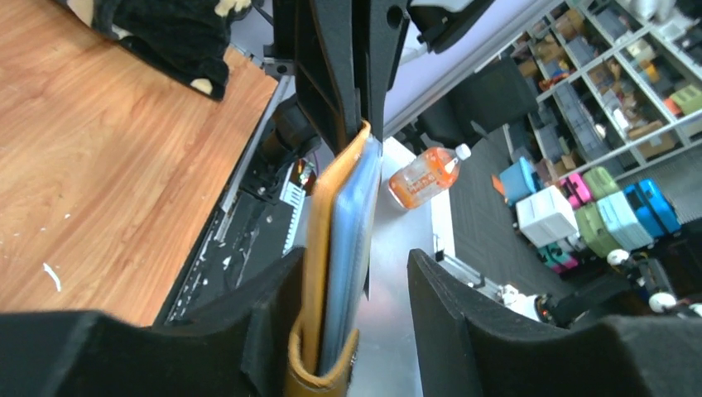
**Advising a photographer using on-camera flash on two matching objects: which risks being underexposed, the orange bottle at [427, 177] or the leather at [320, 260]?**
The orange bottle.

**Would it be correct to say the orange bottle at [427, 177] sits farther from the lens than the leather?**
Yes.

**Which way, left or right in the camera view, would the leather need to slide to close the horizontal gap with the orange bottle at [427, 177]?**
Right.

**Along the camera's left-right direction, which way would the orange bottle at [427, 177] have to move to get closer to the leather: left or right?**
Left.

